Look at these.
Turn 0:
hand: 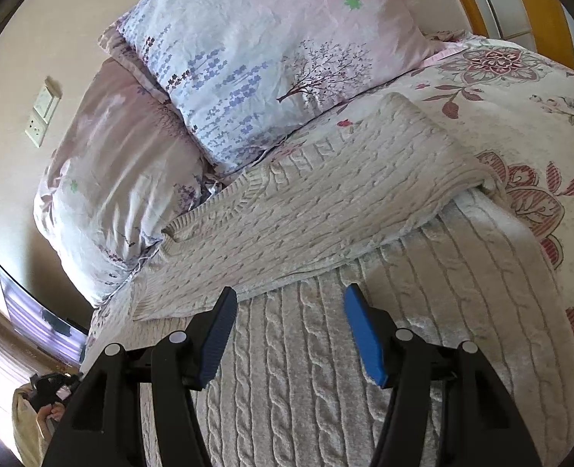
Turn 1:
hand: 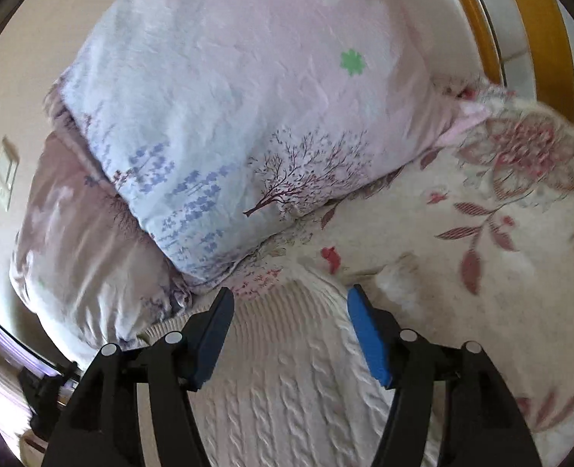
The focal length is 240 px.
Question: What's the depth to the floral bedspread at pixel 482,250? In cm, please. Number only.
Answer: 13.1

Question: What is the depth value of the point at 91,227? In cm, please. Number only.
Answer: 23.4

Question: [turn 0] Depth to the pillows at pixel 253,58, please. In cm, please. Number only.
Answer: 23.3

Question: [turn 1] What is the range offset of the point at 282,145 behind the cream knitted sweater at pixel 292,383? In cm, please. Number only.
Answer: 3.8

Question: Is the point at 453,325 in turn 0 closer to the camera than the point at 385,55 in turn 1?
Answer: yes

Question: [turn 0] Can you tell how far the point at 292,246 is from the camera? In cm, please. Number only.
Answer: 17.6

